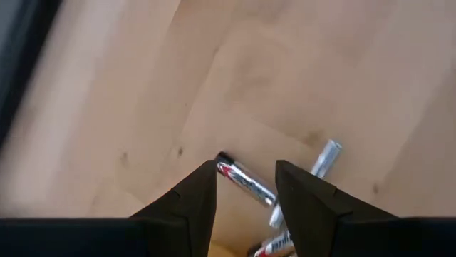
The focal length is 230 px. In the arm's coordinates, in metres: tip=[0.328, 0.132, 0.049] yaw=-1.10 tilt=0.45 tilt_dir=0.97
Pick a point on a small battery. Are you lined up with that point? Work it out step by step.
Small battery: pixel (233, 170)
Where the gripper would land: (263, 160)
Offset right in the image ≈ -0.022 m
Offset up in the image ≈ -0.007 m
Image right, in the arm's axes = (cos(yaw), sin(yaw)) = (cos(-1.10), sin(-1.10)) = (0.454, -0.891)
Image up, in the arm's axes = (-sin(yaw), cos(yaw)) = (0.891, 0.454)
Move = offset right · image right + offset up · image up = -0.022 · (0.454, -0.891) + (-0.007) · (0.891, 0.454) = (-0.016, 0.016) m
Goal = tip + move = (0.328, 0.132) + (-0.016, 0.016) = (0.312, 0.148) m
Length of the move = √((-0.016)² + 0.016²) = 0.023 m
Lined up (within 0.02 m)? 0.023 ≥ 0.02, so no
